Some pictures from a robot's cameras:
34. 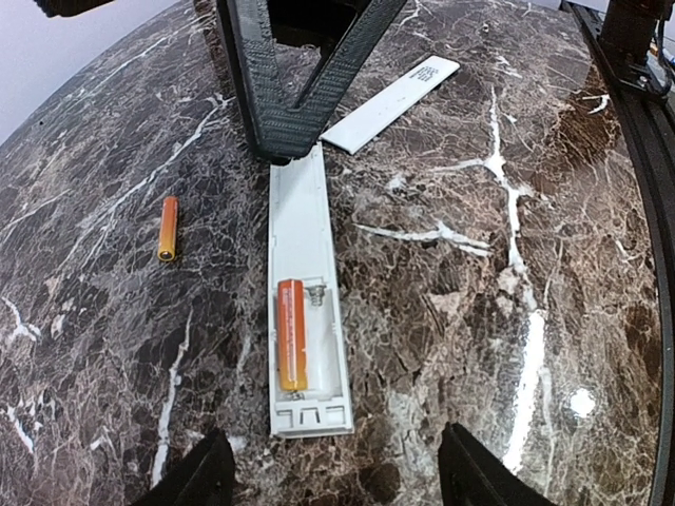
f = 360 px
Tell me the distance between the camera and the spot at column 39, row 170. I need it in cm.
27.9
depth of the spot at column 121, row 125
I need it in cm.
29.1
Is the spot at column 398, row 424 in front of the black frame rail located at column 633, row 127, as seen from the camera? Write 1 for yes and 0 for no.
1
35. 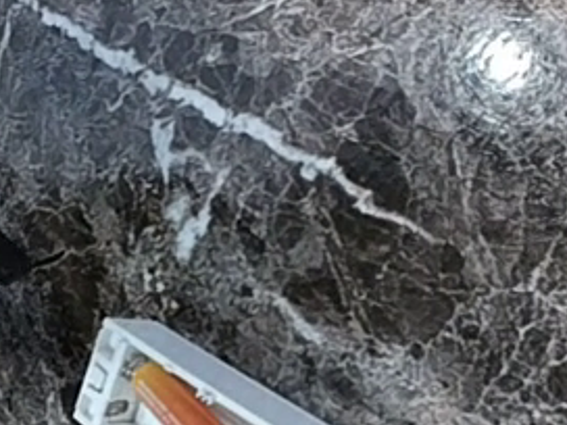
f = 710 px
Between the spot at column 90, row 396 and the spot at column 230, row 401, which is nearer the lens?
spot at column 230, row 401
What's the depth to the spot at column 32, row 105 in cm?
24.3
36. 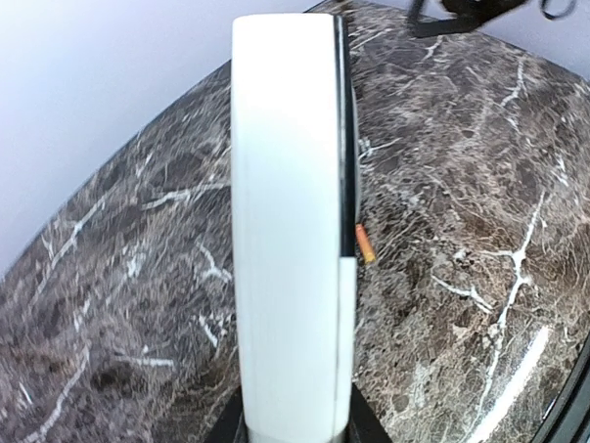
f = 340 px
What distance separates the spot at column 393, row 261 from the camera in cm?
32.8
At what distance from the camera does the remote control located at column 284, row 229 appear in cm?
6.4
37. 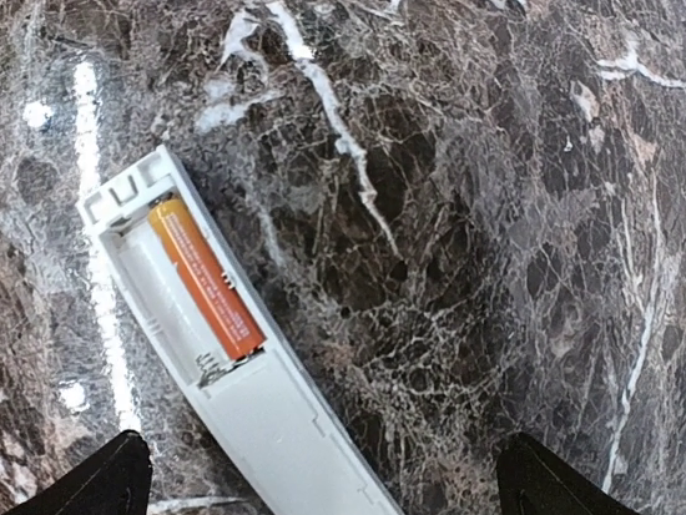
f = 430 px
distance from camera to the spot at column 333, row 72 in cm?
12.7
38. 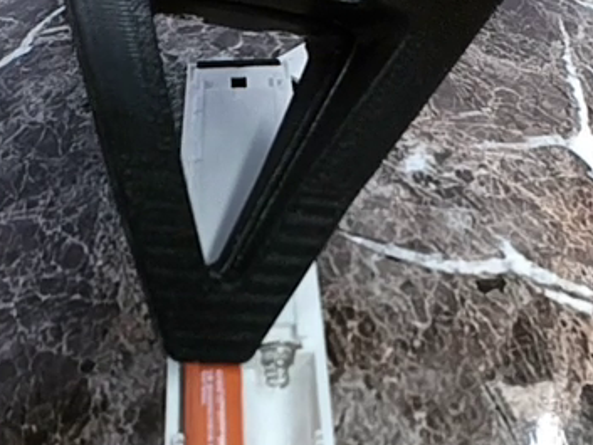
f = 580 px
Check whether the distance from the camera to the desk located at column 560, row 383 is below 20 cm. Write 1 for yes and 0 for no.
1
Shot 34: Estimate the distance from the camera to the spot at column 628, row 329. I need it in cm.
13.7
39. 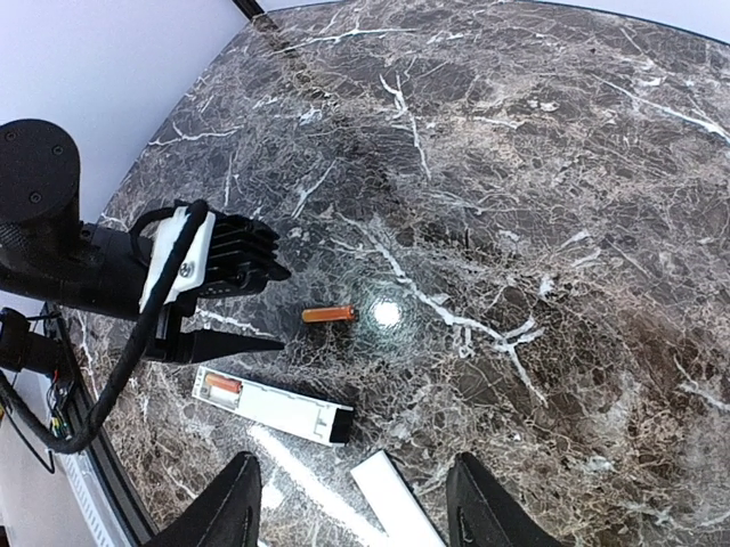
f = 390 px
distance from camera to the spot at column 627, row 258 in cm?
21.8
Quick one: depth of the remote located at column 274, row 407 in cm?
27.1
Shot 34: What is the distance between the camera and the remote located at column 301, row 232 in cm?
16.4
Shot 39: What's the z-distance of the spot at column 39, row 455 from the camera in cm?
45.7
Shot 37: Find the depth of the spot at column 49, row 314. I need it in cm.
11.5
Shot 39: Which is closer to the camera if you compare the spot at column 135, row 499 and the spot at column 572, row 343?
spot at column 572, row 343
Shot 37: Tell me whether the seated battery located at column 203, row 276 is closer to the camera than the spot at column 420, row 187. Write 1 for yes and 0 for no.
1
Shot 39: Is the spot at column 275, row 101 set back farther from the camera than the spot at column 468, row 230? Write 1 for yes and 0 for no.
1
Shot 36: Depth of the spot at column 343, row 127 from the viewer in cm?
6.3
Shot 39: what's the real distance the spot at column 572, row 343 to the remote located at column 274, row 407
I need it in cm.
21.0
